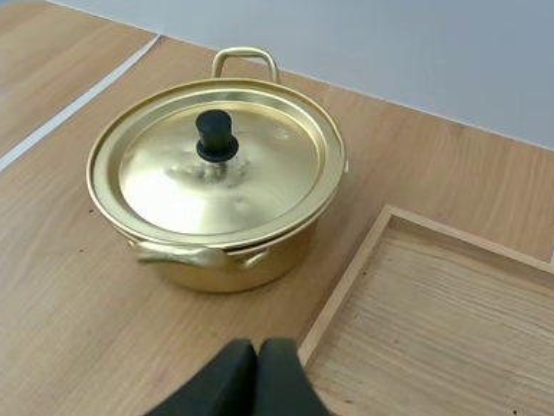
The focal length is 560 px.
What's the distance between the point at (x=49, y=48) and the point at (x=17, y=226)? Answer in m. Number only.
0.261
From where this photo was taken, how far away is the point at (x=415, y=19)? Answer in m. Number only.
0.461
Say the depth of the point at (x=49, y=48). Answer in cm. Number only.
62.3
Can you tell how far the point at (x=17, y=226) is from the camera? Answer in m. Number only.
0.447
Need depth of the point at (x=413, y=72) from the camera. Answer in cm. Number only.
49.8
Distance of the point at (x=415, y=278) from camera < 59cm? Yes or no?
yes
